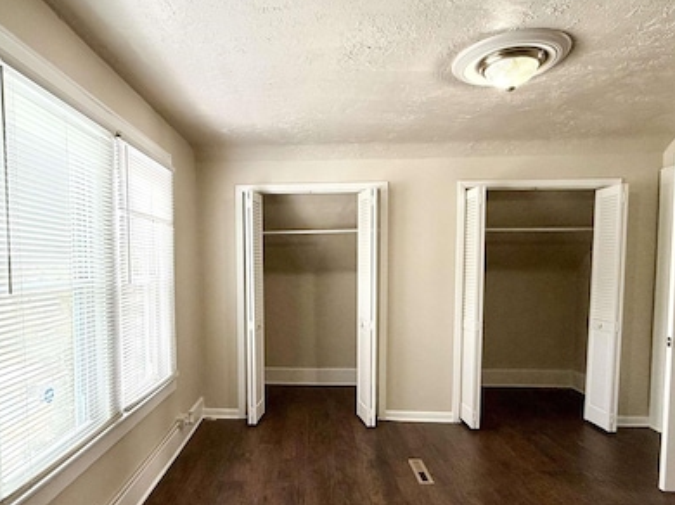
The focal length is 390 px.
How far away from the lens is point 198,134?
3030 millimetres

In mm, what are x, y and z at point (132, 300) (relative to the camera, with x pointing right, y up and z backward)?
(-1206, -287, -2078)

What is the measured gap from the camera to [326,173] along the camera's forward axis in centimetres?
348

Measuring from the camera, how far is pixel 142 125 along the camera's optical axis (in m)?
2.33

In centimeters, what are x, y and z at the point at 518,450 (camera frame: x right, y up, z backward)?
(133, -153, -301)

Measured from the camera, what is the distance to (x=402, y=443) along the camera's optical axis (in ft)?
9.90

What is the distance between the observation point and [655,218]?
368 cm

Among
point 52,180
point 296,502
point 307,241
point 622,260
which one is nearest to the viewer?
point 52,180

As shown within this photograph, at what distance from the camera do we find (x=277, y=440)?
2.94 metres

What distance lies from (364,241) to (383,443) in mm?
1675

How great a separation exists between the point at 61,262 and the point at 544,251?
4653 mm

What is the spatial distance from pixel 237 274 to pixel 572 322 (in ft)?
12.6

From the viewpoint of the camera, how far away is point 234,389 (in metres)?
3.37

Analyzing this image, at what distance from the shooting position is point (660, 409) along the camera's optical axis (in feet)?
11.5

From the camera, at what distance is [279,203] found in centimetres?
402

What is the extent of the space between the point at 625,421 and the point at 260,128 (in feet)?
12.9

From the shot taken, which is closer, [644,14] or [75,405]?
[75,405]

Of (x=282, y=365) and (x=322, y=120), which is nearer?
(x=322, y=120)

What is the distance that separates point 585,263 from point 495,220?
1.17m

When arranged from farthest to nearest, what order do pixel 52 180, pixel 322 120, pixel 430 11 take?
pixel 322 120
pixel 430 11
pixel 52 180

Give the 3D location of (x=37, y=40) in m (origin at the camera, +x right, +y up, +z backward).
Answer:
(-1.15, 0.79, -1.41)

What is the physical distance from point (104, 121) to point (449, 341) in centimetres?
308

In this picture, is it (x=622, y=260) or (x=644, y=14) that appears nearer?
(x=644, y=14)
